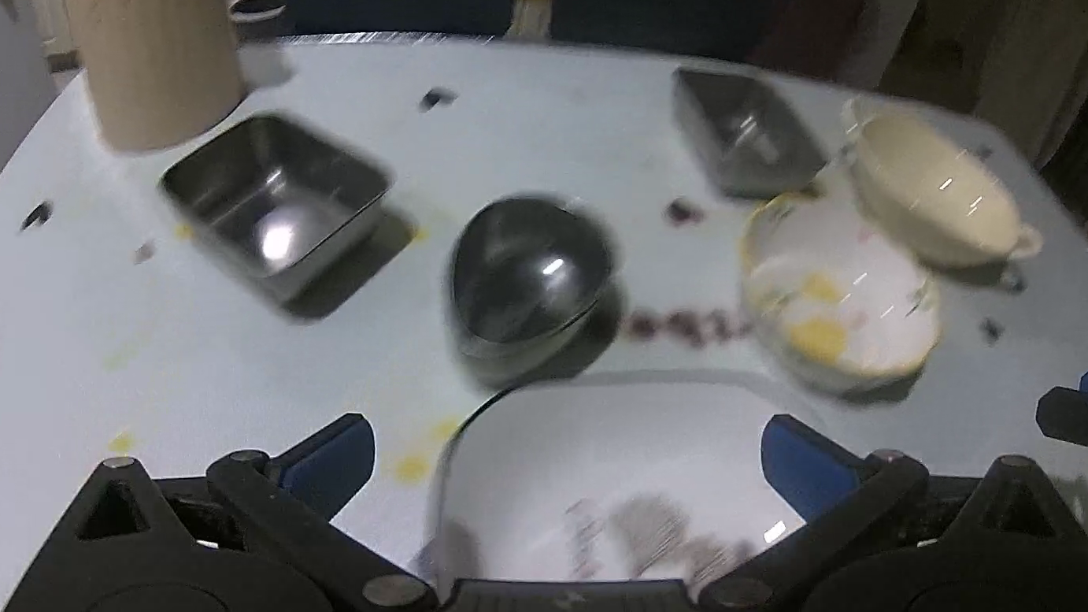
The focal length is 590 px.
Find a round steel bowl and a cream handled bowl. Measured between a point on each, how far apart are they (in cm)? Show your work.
Round steel bowl: pixel (531, 275), depth ≈ 35.3 cm
Cream handled bowl: pixel (932, 180), depth ≈ 48.6 cm
Offset in the image plane ≈ 38.7 cm
Depth offset = 48.6 - 35.3 = 13.3 cm
Total distance = √(offset in the image plane² + depth offset²) = √(38.7² + 13.3²) = 40.9 cm
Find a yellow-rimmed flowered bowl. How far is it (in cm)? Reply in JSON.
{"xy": [838, 299], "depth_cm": 38.9}
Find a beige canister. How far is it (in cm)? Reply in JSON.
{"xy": [153, 46], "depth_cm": 33.2}
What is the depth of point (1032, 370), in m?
0.378
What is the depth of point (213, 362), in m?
0.286
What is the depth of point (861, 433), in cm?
32.1
